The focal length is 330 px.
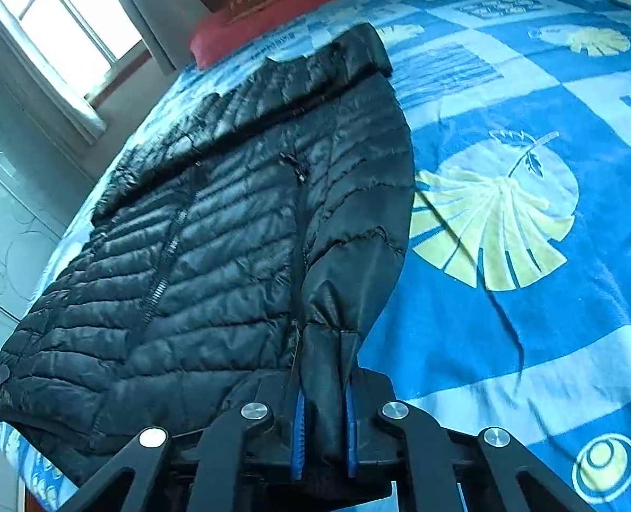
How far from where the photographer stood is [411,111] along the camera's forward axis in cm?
28.3

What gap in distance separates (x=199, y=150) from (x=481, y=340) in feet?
1.208

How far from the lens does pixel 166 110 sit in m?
1.049

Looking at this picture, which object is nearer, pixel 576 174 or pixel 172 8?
pixel 576 174

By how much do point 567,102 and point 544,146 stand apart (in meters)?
0.075

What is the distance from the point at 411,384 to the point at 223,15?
5.692 ft

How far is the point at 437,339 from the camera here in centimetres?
15.2

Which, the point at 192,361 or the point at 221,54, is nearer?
the point at 192,361

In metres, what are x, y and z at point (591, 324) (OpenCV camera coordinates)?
(0.133, 0.032, 0.114)

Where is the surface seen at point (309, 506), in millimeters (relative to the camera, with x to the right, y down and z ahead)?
(-3, 84, 86)

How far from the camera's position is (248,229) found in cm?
25.1

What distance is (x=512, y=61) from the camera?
26.5 cm

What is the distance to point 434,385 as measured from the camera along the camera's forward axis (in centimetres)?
13.9

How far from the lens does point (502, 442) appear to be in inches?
2.35

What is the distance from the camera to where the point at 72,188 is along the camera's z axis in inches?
82.83

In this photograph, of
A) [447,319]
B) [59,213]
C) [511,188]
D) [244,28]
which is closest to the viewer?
[447,319]

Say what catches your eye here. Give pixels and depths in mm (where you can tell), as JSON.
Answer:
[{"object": "window", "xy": [60, 10]}, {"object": "red pillow", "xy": [267, 10], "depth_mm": 1149}]

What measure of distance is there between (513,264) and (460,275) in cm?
3.1
